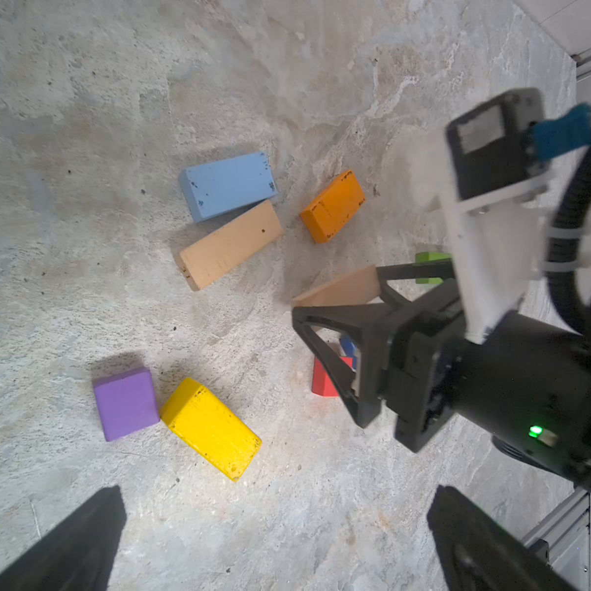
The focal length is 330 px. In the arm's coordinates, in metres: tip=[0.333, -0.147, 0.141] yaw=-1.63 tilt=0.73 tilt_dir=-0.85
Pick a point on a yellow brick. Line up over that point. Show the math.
Yellow brick: at (200, 419)
Going straight down, the gripper lands at: (168, 417)
Error right in the picture: about 0.017 m
Error up in the picture: about -0.003 m
Picture right, in the arm's axes = (cos(yaw), sin(yaw)) = (cos(-1.63), sin(-1.63)) = (-0.059, -0.998)
Picture up, in the arm's axes = (-sin(yaw), cos(yaw)) = (0.998, -0.059)
Move = error right * picture right + error up * picture up = 0.017 * (-0.059, -0.998) + (-0.003) * (0.998, -0.059) = (-0.004, -0.017) m
Target = tip + move = (0.333, -0.147) + (-0.004, -0.017) = (0.329, -0.164) m
Distance to move = sqrt((-0.004)^2 + (-0.017)^2) = 0.017 m
Lined up already (within 0.02 m)? 0.017 < 0.02, so yes
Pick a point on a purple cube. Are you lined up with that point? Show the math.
Purple cube: at (124, 392)
Going straight down, the gripper lands at: (168, 417)
Error right in the picture: about -0.021 m
Error up in the picture: about 0.014 m
Picture right, in the arm's axes = (cos(yaw), sin(yaw)) = (cos(-1.63), sin(-1.63)) = (-0.059, -0.998)
Picture up, in the arm's axes = (-sin(yaw), cos(yaw)) = (0.998, -0.059)
Move = error right * picture right + error up * picture up = -0.021 * (-0.059, -0.998) + 0.014 * (0.998, -0.059) = (0.015, 0.020) m
Target = tip + move = (0.333, -0.147) + (0.015, 0.020) = (0.348, -0.127) m
Distance to move = sqrt(0.015^2 + 0.020^2) = 0.025 m
Lined up (within 0.02 m)? 0.025 >= 0.02, so no
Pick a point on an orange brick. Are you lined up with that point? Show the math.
Orange brick: at (325, 216)
Going straight down, the gripper lands at: (168, 417)
Error right in the picture: about 0.121 m
Error up in the picture: about 0.127 m
Picture right, in the arm's axes = (cos(yaw), sin(yaw)) = (cos(-1.63), sin(-1.63)) = (-0.059, -0.998)
Picture up, in the arm's axes = (-sin(yaw), cos(yaw)) = (0.998, -0.059)
Move = error right * picture right + error up * picture up = 0.121 * (-0.059, -0.998) + 0.127 * (0.998, -0.059) = (0.120, -0.128) m
Target = tip + move = (0.333, -0.147) + (0.120, -0.128) = (0.453, -0.275) m
Distance to move = sqrt(0.120^2 + (-0.128)^2) = 0.175 m
Lined up (within 0.02 m)? 0.175 >= 0.02, so no
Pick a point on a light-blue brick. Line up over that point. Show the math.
Light-blue brick: at (223, 185)
Going straight down, the gripper lands at: (168, 417)
Error right in the picture: about 0.034 m
Error up in the picture: about 0.131 m
Picture right, in the arm's axes = (cos(yaw), sin(yaw)) = (cos(-1.63), sin(-1.63)) = (-0.059, -0.998)
Picture up, in the arm's axes = (-sin(yaw), cos(yaw)) = (0.998, -0.059)
Move = error right * picture right + error up * picture up = 0.034 * (-0.059, -0.998) + 0.131 * (0.998, -0.059) = (0.129, -0.042) m
Target = tip + move = (0.333, -0.147) + (0.129, -0.042) = (0.462, -0.189) m
Distance to move = sqrt(0.129^2 + (-0.042)^2) = 0.136 m
Lined up already (within 0.02 m)? 0.136 >= 0.02, so no
